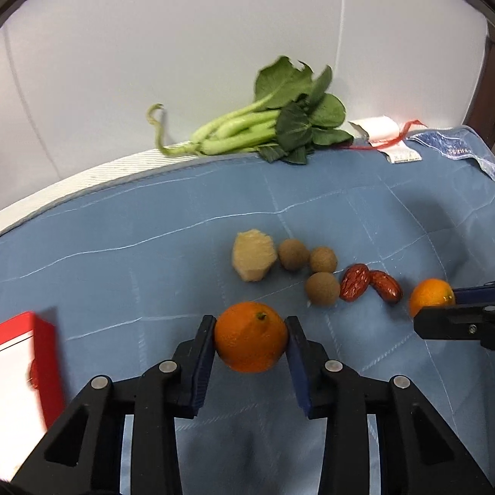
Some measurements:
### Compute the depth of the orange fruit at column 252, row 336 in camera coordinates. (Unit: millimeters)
About 94 millimeters.

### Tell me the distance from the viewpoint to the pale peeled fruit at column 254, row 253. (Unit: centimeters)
About 15.0 centimeters.

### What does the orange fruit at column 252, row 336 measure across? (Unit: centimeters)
About 3.3 centimeters.

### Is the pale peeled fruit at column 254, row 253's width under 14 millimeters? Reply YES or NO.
NO.

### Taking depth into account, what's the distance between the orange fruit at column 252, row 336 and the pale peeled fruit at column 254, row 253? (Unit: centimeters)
About 6.6 centimeters.

